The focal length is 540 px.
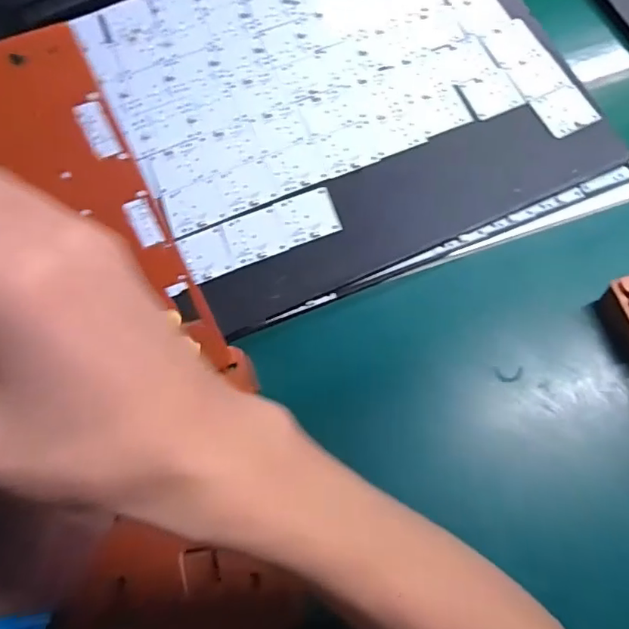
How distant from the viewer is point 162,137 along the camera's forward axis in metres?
0.492

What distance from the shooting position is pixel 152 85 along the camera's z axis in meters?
0.508

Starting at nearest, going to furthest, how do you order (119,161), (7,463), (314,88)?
(7,463) → (119,161) → (314,88)

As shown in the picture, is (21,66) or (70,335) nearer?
(70,335)

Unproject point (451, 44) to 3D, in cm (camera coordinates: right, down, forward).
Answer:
(13.3, -26.4, 48.0)

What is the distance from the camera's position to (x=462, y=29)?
48.2cm

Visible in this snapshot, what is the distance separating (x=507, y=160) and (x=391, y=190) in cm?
10.6

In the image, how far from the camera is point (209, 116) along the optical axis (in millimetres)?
494

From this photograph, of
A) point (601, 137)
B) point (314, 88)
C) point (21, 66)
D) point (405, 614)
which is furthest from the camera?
point (314, 88)

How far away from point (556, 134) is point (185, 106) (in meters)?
0.341

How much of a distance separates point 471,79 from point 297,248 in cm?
22.9

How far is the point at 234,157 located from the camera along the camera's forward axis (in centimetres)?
48.2

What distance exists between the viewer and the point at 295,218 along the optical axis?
45.9 centimetres

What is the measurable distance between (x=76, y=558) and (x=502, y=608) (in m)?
0.216

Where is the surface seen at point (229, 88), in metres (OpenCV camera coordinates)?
(-0.079, -0.219, 0.498)

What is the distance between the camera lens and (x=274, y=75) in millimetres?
494

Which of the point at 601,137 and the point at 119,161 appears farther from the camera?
the point at 601,137

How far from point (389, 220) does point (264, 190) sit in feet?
0.372

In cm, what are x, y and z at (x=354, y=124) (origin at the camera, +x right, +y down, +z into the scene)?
(3.8, -17.7, 47.3)

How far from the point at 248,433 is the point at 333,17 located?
45.4 cm

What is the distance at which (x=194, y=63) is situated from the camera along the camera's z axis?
508mm

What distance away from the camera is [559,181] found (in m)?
0.441

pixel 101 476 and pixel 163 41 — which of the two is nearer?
pixel 101 476
